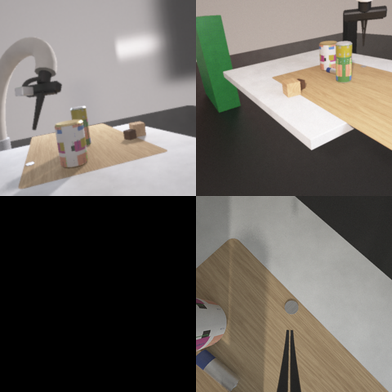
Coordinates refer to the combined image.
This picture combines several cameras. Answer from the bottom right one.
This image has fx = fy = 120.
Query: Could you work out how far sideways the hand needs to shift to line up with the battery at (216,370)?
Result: 10.3 centimeters to the left.
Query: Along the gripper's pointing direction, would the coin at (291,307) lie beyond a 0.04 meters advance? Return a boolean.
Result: True
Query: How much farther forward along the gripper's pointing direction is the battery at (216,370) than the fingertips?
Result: 3.7 centimeters.
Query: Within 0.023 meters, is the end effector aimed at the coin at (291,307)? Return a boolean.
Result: True
